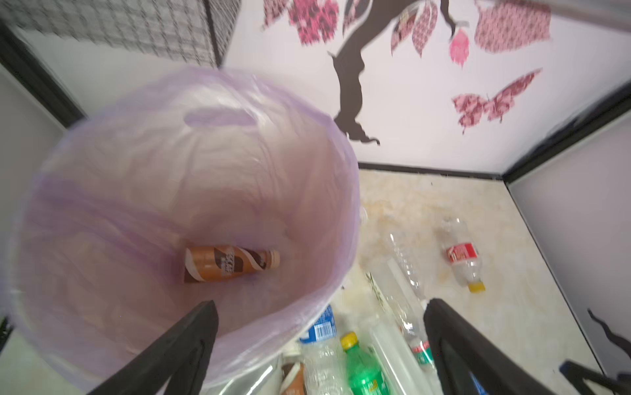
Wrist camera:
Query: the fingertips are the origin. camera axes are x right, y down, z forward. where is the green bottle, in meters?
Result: 0.075, 0.234, 0.249
